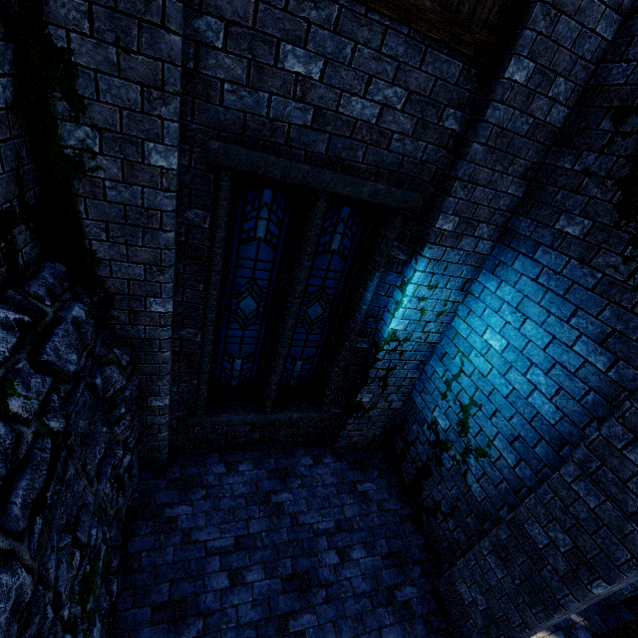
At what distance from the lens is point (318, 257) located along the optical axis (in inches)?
170

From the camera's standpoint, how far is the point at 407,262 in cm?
429

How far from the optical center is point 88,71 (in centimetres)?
229

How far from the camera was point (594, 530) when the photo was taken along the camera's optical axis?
109 inches

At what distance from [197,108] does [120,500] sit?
4375 mm

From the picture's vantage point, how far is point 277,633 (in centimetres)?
370

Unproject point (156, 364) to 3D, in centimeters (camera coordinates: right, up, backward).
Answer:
(-197, -55, -385)

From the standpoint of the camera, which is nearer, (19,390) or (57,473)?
(19,390)

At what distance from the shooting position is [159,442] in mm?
4617

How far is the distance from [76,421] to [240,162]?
268 centimetres

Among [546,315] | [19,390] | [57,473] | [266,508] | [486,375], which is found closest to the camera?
[19,390]

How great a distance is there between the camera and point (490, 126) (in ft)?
10.7

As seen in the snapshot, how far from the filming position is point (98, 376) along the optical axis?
3098 millimetres

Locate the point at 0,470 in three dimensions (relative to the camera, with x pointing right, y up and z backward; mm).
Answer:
(-1745, -828, -1748)

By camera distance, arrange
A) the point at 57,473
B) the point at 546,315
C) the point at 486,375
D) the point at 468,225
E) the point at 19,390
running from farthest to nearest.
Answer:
the point at 486,375
the point at 468,225
the point at 546,315
the point at 57,473
the point at 19,390

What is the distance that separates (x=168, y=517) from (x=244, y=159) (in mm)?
4656

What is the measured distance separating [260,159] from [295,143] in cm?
41

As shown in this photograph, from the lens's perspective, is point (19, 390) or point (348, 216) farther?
point (348, 216)

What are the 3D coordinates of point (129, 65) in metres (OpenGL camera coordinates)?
(-1.38, 1.85, -2.33)

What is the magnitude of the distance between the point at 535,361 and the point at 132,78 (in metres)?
4.68

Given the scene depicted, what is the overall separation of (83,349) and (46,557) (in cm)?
154

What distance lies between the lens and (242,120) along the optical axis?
2.93 m
